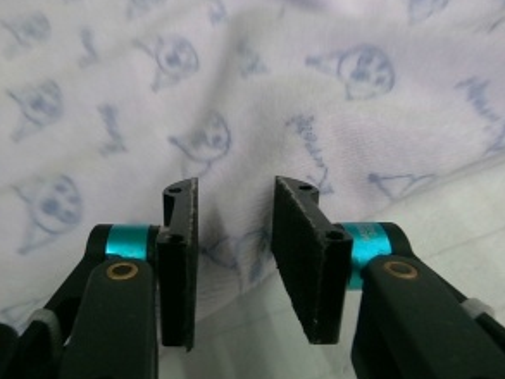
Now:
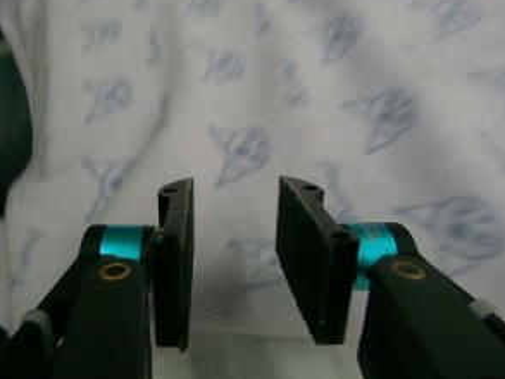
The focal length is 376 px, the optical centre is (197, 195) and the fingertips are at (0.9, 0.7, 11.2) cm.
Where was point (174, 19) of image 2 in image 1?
[113, 11]
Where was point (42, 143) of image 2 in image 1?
out of view
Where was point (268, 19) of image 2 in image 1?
[221, 6]
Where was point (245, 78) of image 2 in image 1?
[202, 71]
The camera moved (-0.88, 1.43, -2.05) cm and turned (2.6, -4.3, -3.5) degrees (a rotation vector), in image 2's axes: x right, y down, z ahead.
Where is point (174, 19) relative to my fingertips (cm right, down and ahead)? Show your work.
Match in image 1: (113, 11)
Lens distortion: small
Without the rotation = (113, 11) rotated by (-2.6, 4.3, 3.5) degrees = (154, 30)
Shift in x = 154 - 174 = -20 px
Pixels from centre = 154 - 197 = -43 px
Depth = (focal length * move right - pixels from centre * move ahead) / shift = (376 * (-0.88) - (-43) * (-2.05)) / (-20) = (-330.88 - 88.15) / (-20) = -419.03 / (-20) = 21.0 cm
Right of the camera = (x - centre x) * depth / focal length = (174 - 197) * 21.0 / 376 = -1.3 cm
Down from the camera = (y - centre y) * depth / focal length = (19 - 195) * 21.0 / 376 = -9.8 cm
Offset = (right, down, depth) - fingertips = (-1.3, -9.8, 21.0) - (0.9, 0.7, 11.2) = (-2.2, -10.5, 9.8) cm
Would the fingertips close on that exact spot? no
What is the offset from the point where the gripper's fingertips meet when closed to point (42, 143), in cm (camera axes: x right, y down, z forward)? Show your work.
Match in image 1: out of view, so can't triangulate
Depth ~ 17.3 cm
Right of the camera = (x - centre x) * depth / focal length = (42 - 197) * 17.3 / 376 = -7.1 cm
Down from the camera = (y - centre y) * depth / focal length = (143 - 195) * 17.3 / 376 = -2.4 cm
Offset = (right, down, depth) - fingertips = (-7.1, -2.4, 17.3) - (0.9, 0.7, 11.2) = (-8.0, -3.1, 6.1) cm
Would the fingertips close on that exact spot? no
